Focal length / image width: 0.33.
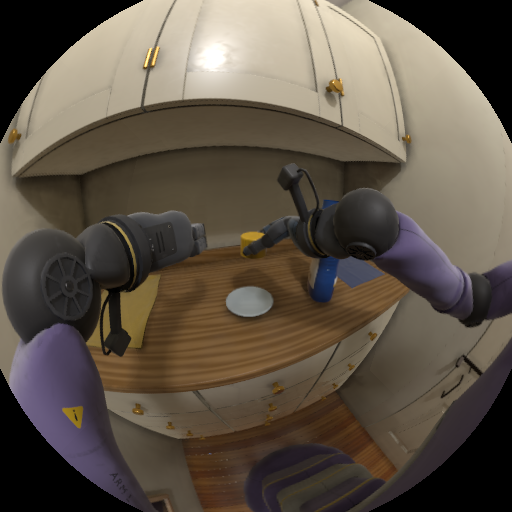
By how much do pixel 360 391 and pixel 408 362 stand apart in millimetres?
416

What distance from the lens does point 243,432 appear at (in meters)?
0.608

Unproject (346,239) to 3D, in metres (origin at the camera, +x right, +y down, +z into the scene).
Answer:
(0.082, -0.015, 0.137)

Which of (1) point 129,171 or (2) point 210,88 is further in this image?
(1) point 129,171

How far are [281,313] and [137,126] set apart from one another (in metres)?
0.478

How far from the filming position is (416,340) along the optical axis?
1.209 ft

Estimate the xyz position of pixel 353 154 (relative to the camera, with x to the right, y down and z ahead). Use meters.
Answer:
(0.339, -0.353, 0.443)

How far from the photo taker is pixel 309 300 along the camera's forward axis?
1.293 feet

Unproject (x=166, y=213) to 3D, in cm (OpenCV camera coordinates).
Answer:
(-9.6, -4.6, 16.0)

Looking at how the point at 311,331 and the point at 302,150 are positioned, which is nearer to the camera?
the point at 311,331

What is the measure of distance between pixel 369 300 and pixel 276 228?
13.44 inches

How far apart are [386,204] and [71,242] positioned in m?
0.218

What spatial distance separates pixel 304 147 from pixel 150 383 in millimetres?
720

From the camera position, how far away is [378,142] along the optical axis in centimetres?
27.3

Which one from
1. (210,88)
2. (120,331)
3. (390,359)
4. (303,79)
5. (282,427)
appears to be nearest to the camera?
(120,331)

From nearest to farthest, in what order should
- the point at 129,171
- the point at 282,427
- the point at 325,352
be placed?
the point at 325,352 → the point at 129,171 → the point at 282,427

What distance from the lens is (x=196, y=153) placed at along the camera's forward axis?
439 mm

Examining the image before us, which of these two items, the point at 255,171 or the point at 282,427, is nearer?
the point at 255,171

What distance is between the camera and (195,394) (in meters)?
0.250

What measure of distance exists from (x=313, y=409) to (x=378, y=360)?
577mm

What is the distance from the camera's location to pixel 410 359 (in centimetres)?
37.5

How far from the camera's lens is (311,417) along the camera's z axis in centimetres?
67.4

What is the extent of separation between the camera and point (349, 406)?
0.666 meters
